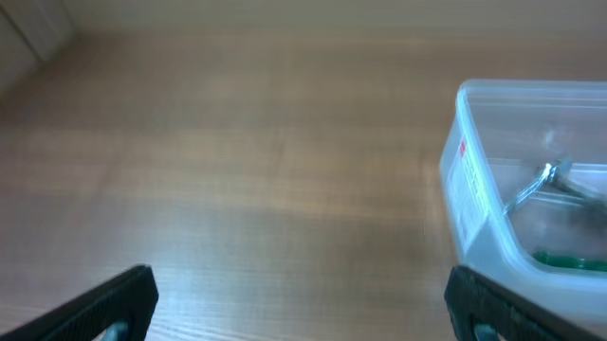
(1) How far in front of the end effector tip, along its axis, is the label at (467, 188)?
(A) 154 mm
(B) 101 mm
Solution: A
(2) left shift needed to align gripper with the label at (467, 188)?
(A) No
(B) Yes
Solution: A
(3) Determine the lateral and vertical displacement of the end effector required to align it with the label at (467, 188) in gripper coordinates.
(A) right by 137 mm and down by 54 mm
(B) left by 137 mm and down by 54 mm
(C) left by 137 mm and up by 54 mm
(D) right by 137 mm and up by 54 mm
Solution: A
